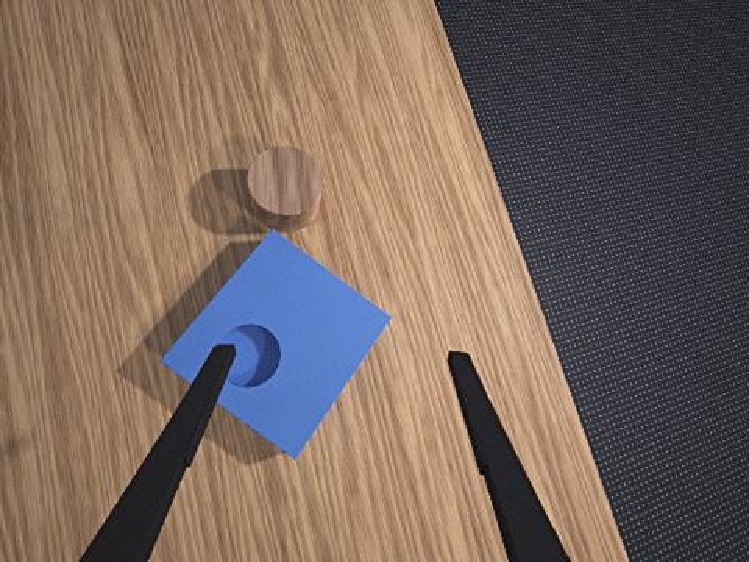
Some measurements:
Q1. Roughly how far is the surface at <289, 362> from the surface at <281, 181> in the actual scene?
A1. 12 centimetres.

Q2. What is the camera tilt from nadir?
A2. 17°.

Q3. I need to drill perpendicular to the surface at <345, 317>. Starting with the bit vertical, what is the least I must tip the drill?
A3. 0°.

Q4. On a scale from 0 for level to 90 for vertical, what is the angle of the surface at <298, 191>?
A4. 0°.

